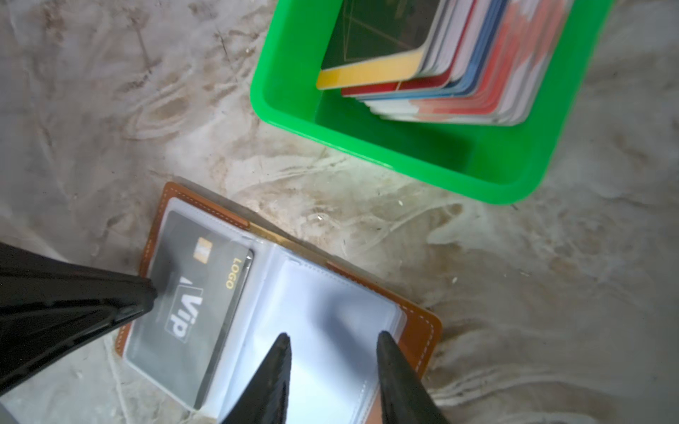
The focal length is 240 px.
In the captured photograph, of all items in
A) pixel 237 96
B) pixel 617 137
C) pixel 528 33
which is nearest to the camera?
pixel 528 33

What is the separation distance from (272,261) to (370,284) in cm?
5.0

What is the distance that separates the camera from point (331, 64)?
4.11 inches

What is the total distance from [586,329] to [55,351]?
0.223m

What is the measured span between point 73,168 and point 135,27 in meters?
0.094

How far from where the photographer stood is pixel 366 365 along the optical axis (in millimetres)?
110

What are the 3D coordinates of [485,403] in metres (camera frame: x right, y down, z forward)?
(0.067, 0.079, 0.105)

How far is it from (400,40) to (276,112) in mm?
46

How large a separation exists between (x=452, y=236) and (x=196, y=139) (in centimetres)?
14.4

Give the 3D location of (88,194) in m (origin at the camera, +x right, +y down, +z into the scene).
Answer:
(-0.159, -0.010, 0.154)

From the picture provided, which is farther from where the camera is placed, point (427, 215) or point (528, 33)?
point (427, 215)

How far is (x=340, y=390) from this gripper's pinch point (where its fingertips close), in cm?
3.5

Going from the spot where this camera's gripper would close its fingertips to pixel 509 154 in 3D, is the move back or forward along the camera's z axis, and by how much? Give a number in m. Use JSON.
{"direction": "back", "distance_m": 0.019}

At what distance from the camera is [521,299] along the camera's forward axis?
0.335ft

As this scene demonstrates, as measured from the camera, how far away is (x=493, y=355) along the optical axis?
104mm

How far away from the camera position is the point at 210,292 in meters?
0.123

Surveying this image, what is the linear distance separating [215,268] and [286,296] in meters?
0.040

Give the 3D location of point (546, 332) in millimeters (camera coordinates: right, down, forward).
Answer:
(89, 48, 100)

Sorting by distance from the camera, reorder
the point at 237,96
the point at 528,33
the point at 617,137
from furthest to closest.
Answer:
the point at 237,96 > the point at 617,137 > the point at 528,33

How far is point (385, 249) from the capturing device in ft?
0.375

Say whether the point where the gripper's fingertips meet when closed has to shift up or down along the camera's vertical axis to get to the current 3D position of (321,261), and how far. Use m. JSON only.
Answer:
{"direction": "up", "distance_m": 0.027}

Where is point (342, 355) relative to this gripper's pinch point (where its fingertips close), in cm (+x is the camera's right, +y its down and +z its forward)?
(0.3, 1.3, 1.8)

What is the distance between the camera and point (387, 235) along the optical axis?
11.4 cm

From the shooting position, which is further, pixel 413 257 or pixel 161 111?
pixel 161 111

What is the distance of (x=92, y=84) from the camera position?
0.153 m

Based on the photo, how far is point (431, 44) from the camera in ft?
0.236
